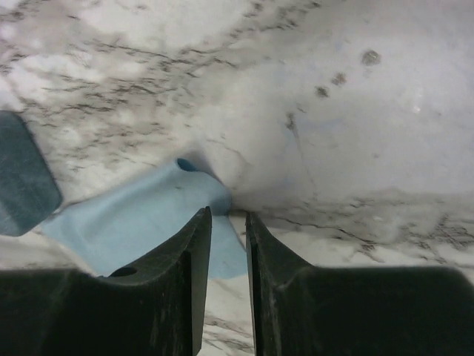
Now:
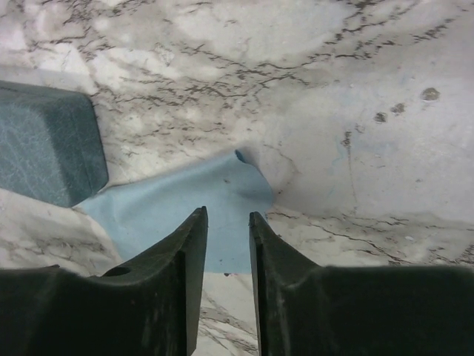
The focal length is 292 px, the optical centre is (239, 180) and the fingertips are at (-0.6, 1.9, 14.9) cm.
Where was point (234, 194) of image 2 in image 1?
[190, 198]
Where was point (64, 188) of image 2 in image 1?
[8, 216]
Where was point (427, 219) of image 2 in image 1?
[393, 196]
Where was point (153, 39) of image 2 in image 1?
[65, 41]
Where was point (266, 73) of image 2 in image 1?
[192, 61]
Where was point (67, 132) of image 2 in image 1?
out of view
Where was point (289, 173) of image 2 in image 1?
[240, 166]
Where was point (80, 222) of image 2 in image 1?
[48, 244]
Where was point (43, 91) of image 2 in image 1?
out of view
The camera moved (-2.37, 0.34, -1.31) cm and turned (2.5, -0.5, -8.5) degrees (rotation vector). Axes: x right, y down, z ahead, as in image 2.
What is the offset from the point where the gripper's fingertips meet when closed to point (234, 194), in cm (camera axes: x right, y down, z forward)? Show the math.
Match in image 1: (190, 198)
Lens distortion: small
Corrected for the turn = (190, 198) rotated by (-2.5, 0.5, 8.5) degrees = (189, 203)
Parallax in x = 189 - 234 = -45 px
Pixels from centre = 189 - 239 = -50 px
Depth = (focal length * move right - pixels from centre * move ahead) / parallax = (292 * (-2.37) - (-50) * (-1.31)) / (-45) = (-692.04 - 65.5) / (-45) = -757.54 / (-45) = 16.8 cm
Right of the camera = (x - centre x) * depth / focal length = (234 - 239) * 16.8 / 292 = -0.3 cm
Down from the camera = (y - centre y) * depth / focal length = (194 - 180) * 16.8 / 292 = 0.8 cm
Offset = (right, down, depth) - fingertips = (-0.3, 0.8, 16.8) - (-0.6, 1.9, 14.9) = (0.3, -1.1, 1.9) cm
Between the fingers? no
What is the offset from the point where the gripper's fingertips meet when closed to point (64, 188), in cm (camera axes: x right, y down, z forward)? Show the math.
Match in image 1: (8, 216)
Lens distortion: small
Corrected for the turn = (8, 216) rotated by (-2.5, 0.5, 8.5) degrees = (8, 194)
Parallax in x = 8 - 64 = -56 px
Pixels from centre = 8 - 239 = -231 px
Depth = (focal length * move right - pixels from centre * move ahead) / parallax = (292 * (-2.37) - (-231) * (-1.31)) / (-56) = (-692.04 - 302.61) / (-56) = -994.65 / (-56) = 17.8 cm
Right of the camera = (x - centre x) * depth / focal length = (64 - 239) * 17.8 / 292 = -10.7 cm
Down from the camera = (y - centre y) * depth / focal length = (188 - 180) * 17.8 / 292 = 0.5 cm
Offset = (right, down, depth) - fingertips = (-10.7, 0.5, 17.8) - (-0.6, 1.9, 14.9) = (-10.1, -1.4, 2.9) cm
Between the fingers? no
